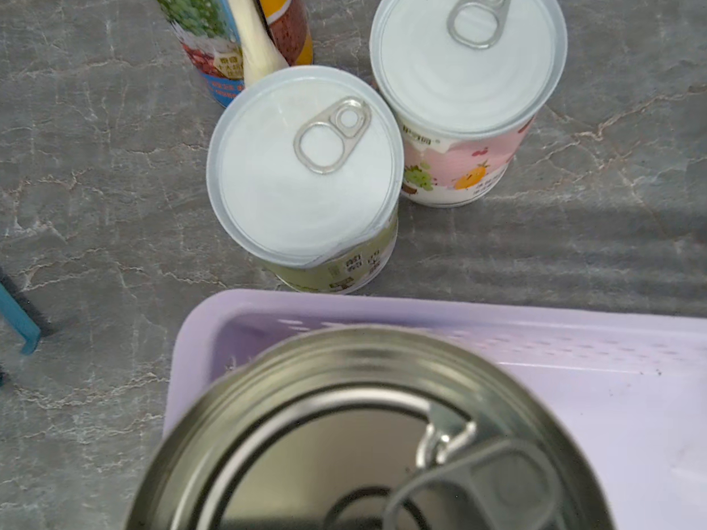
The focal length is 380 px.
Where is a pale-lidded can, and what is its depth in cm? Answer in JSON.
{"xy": [470, 34], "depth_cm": 14.9}
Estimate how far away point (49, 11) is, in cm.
23.2
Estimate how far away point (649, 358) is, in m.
0.178
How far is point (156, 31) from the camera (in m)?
0.226
